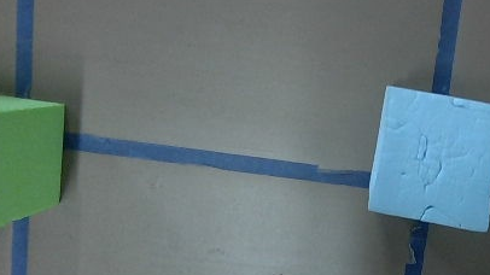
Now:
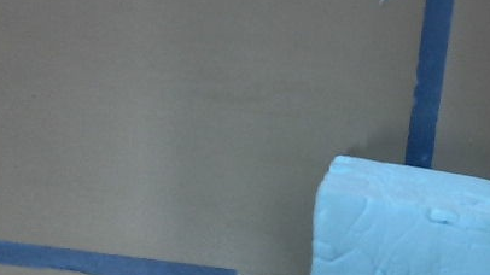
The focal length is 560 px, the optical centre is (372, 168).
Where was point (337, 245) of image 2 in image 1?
[399, 119]
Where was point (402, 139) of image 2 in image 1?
[430, 76]
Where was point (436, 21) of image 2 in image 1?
[453, 0]
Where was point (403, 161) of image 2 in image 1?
[431, 91]
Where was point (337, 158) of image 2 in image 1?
[388, 87]
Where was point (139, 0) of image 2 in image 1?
out of view
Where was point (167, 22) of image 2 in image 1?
out of view
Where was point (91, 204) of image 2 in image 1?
[221, 119]
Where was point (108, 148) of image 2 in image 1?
[235, 82]
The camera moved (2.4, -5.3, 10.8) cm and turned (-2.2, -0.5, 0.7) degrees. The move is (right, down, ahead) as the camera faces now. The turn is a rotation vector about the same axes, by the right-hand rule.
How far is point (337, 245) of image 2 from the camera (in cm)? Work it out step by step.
Same point in image 1: (399, 119)
Lens distortion: small
Corrected for the turn = (399, 119) rotated by (2.2, 0.5, -0.7) degrees = (403, 97)
Disparity in y = 97 − 245 = -148 px
Pixels from centre = 97 − 168 = -71 px
Depth = (focal length × move down − pixels from centre × move ahead) ÷ disparity = (560 × (-5.3) − (-71) × 10.8) ÷ (-148) = (-2968 − (-766.8)) ÷ (-148) = -2201.2 ÷ (-148) = 14.9 cm
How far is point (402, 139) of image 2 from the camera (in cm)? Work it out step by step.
Same point in image 1: (430, 76)
Lens distortion: small
Corrected for the turn = (430, 76) rotated by (2.2, 0.5, -0.7) degrees = (434, 53)
Disparity in y = 53 − 139 = -86 px
Pixels from centre = 53 − 168 = -115 px
Depth = (focal length × move down − pixels from centre × move ahead) ÷ disparity = (560 × (-5.3) − (-115) × 10.8) ÷ (-86) = (-2968 − (-1242)) ÷ (-86) = -1726 ÷ (-86) = 20.1 cm
